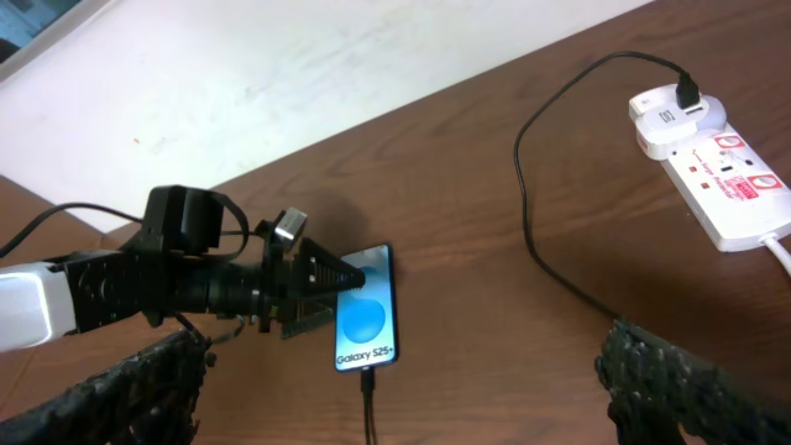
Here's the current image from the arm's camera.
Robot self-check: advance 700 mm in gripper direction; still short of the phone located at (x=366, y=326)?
Nope.
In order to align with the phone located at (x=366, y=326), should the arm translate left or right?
For the phone located at (x=366, y=326), it's left.
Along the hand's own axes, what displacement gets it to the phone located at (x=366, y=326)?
It's 31 mm to the left, 236 mm down and 304 mm forward in the gripper's frame.
